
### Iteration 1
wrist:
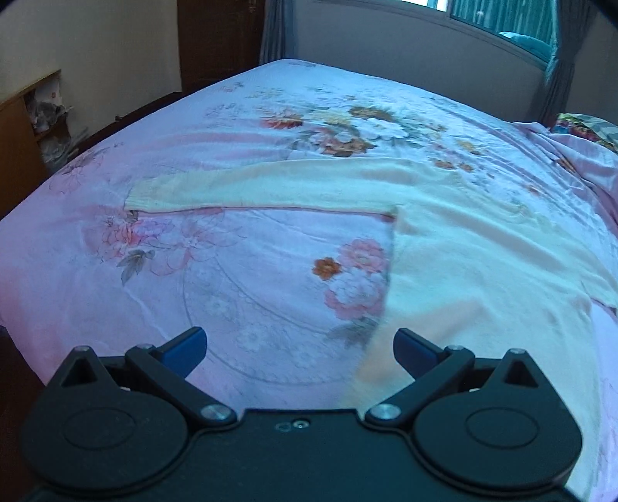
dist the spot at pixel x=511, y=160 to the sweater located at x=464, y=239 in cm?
The segment joining the spot at pixel x=511, y=160 and the sweater located at x=464, y=239 has a length of 51.0 cm.
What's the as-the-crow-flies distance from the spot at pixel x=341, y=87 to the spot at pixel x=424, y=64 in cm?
distance from the spot at pixel x=341, y=87 to the spot at pixel x=424, y=64 is roughly 107.9 cm
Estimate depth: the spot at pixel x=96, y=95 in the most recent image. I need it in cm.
The picture puts the spot at pixel x=96, y=95 in the most recent image at a depth of 150.3 cm.

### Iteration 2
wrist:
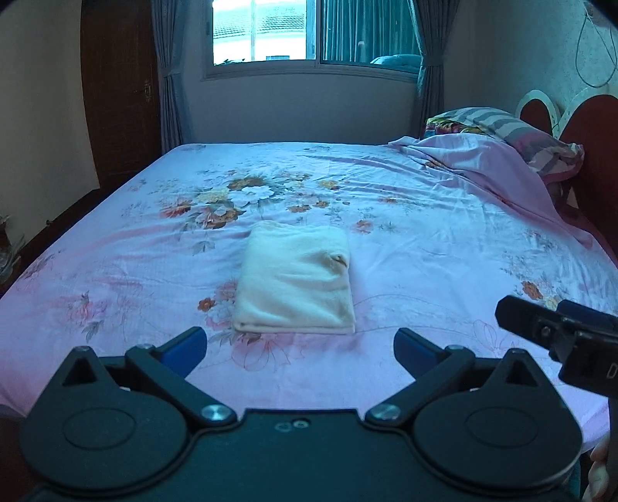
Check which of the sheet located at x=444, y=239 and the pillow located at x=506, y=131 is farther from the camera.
Between the pillow located at x=506, y=131 and the sheet located at x=444, y=239, the one that lies farther from the camera is the pillow.
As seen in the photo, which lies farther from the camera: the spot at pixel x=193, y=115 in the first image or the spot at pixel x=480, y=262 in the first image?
Between the spot at pixel x=193, y=115 in the first image and the spot at pixel x=480, y=262 in the first image, the greater distance from the camera belongs to the spot at pixel x=193, y=115 in the first image.
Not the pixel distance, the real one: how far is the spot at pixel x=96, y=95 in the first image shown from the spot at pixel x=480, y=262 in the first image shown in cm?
The vector from the spot at pixel x=96, y=95 in the first image shown to the spot at pixel x=480, y=262 in the first image shown has a length of 252.0 cm.
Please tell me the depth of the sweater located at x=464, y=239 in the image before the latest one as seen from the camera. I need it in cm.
The sweater located at x=464, y=239 in the image before the latest one appears at a camera distance of 35.0 cm.
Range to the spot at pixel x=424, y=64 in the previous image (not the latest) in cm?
Looking through the camera, the spot at pixel x=424, y=64 in the previous image (not the latest) is about 141.0 cm away.
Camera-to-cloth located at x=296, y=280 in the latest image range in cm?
The cloth located at x=296, y=280 in the latest image lies at roughly 46.3 cm from the camera.
